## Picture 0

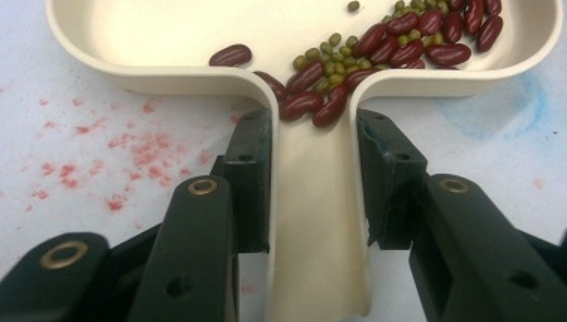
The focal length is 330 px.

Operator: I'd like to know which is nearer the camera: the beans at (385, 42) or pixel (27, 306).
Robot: Pixel (27, 306).
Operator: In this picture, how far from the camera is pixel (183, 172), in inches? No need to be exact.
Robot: 5 inches.
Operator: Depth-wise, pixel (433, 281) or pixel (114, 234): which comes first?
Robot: Pixel (433, 281).
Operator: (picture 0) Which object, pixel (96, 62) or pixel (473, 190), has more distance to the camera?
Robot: Pixel (96, 62).
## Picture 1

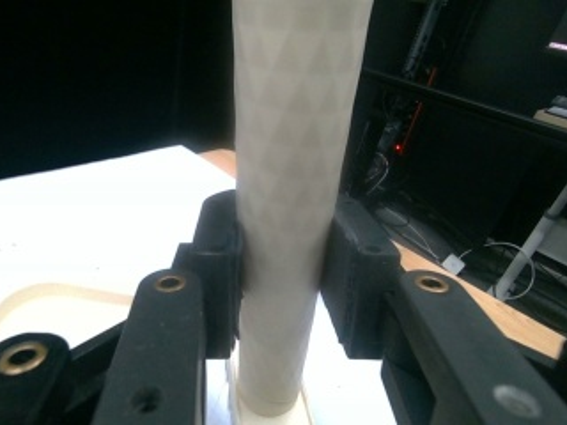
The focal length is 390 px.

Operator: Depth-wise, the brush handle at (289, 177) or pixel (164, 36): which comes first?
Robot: The brush handle at (289, 177).
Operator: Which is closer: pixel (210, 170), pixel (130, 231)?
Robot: Pixel (130, 231).
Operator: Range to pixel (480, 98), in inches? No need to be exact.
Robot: 68 inches.
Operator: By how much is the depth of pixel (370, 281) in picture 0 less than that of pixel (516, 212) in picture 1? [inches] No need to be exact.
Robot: 58 inches.
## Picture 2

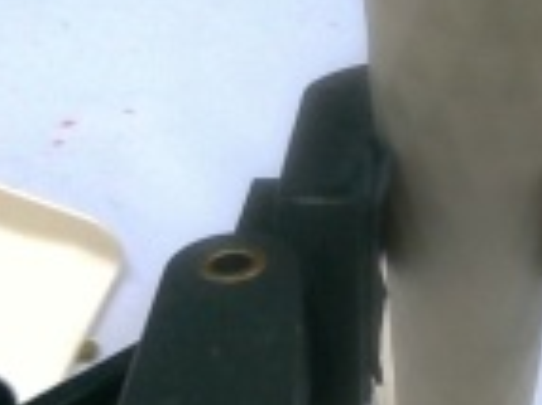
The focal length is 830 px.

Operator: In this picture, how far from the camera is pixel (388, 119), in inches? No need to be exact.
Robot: 3 inches.
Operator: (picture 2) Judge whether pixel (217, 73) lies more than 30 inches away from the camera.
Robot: Nope.
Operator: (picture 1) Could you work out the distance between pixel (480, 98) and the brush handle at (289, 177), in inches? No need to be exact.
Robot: 75 inches.
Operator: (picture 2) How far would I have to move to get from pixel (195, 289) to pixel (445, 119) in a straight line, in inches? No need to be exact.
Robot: 1 inch.
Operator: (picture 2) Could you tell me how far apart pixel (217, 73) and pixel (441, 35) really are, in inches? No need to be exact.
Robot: 12 inches.
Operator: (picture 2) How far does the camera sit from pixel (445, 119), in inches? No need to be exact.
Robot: 3 inches.
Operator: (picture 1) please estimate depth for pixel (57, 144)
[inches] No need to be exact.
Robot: 39 inches.
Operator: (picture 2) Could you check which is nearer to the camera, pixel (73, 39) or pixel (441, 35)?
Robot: Pixel (441, 35).
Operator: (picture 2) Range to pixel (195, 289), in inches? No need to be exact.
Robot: 3 inches.
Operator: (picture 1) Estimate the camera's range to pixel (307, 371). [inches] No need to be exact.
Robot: 11 inches.
